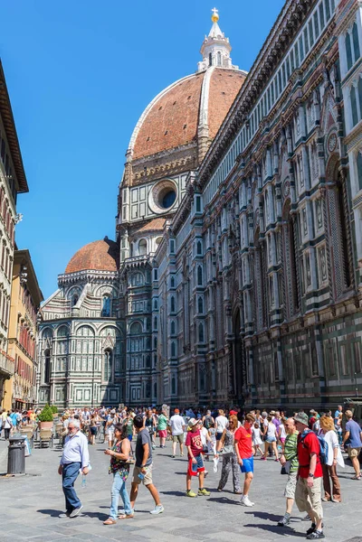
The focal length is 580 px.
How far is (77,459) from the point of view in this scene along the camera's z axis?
1034cm

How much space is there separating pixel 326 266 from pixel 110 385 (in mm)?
57265

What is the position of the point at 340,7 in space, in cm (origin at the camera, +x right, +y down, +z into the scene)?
(678, -1121, 2478)

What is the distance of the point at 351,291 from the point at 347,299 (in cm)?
39

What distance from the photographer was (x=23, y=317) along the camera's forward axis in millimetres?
47281

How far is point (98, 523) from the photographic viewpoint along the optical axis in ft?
31.7

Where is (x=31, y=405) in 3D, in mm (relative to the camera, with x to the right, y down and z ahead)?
(-15195, 13634, 59188)

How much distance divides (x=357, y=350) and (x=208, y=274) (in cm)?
2731

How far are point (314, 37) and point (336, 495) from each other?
23.2 meters

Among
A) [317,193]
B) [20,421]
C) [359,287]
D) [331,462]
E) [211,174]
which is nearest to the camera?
[331,462]

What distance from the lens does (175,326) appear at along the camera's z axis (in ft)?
211

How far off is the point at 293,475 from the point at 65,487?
12.9 feet

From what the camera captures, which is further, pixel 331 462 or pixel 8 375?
pixel 8 375

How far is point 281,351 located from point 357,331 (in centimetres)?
869

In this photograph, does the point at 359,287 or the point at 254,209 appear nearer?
the point at 359,287

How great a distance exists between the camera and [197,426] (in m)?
12.9

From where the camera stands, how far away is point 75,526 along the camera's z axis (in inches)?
370

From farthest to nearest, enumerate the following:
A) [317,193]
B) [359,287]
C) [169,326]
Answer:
1. [169,326]
2. [317,193]
3. [359,287]

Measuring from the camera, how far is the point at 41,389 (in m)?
79.3

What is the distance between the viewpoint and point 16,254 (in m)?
44.8

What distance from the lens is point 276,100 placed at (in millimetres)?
33406

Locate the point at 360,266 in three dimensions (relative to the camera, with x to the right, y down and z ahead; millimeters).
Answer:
(6798, -154, 22078)
